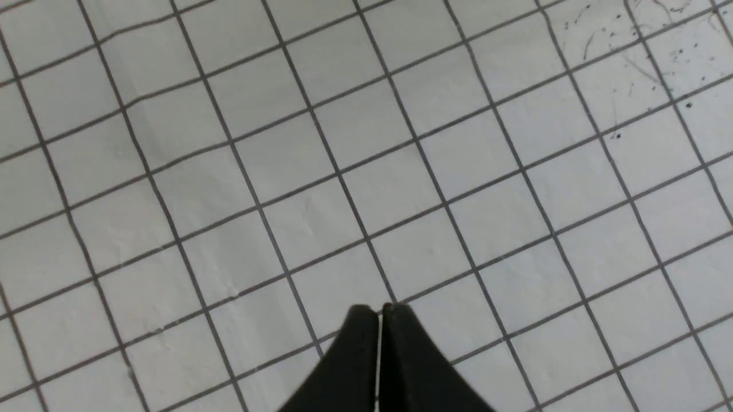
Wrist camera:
[request] So how far is point (166, 19) from point (379, 179)? [inches] Reply in plain English.
[reply] ~5.9 inches
[request] Give a pixel on the table cover, and its distance along the optical axis in inches.
[reply] (515, 217), 11.4 inches
[request] I'd like the distance from the camera to point (424, 233). [inches] Reply in plain English.
[reply] It's roughly 11.3 inches from the lens.
